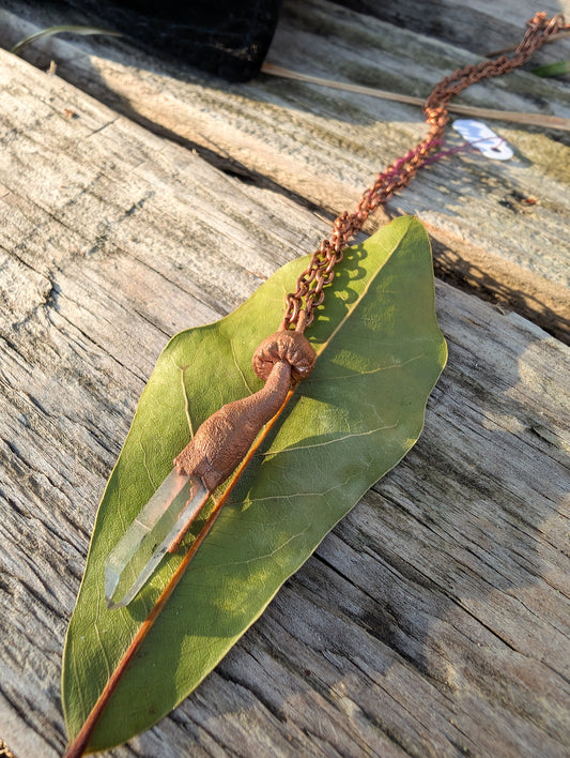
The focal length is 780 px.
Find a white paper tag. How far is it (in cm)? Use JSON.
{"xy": [483, 139], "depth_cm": 21.1}
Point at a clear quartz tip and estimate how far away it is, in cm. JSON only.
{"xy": [152, 536], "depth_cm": 13.2}
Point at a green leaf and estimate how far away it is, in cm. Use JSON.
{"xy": [272, 487], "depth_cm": 14.1}
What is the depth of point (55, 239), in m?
0.18
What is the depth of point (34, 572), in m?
0.14
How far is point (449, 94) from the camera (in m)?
0.22
